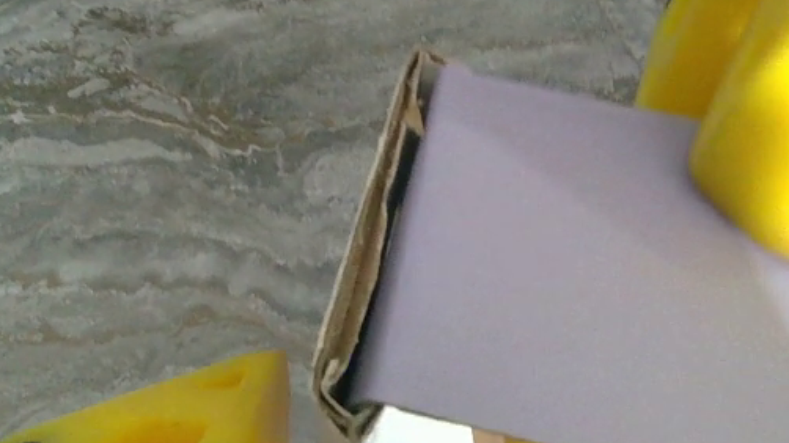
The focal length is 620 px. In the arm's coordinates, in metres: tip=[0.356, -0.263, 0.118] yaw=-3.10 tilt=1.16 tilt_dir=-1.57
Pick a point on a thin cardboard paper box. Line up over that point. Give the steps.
Thin cardboard paper box: pixel (566, 302)
Spot straight below the gripper: (377, 385)
Offset right in the picture ≈ 0.014 m
Offset up in the picture ≈ -0.008 m, ignoring height (the point only appears above the landing spot because of the viewpoint)
Picture right, in the arm's axes = (cos(yaw), sin(yaw)) = (cos(-3.10), sin(-3.10)) = (-0.999, -0.042)
Picture up, in the arm's axes = (-sin(yaw), cos(yaw)) = (0.042, -0.999)
Move = offset right × picture right + offset up × picture up = 0.014 × (-0.999, -0.042) + (-0.008) × (0.042, -0.999) = (-0.014, 0.007) m
Goal = tip + move = (0.356, -0.263) + (-0.014, 0.007) = (0.342, -0.256) m
Length of the move = √((-0.014)² + 0.007²) = 0.016 m
Already lined up (within 0.02 m)? 0.016 < 0.02, so yes
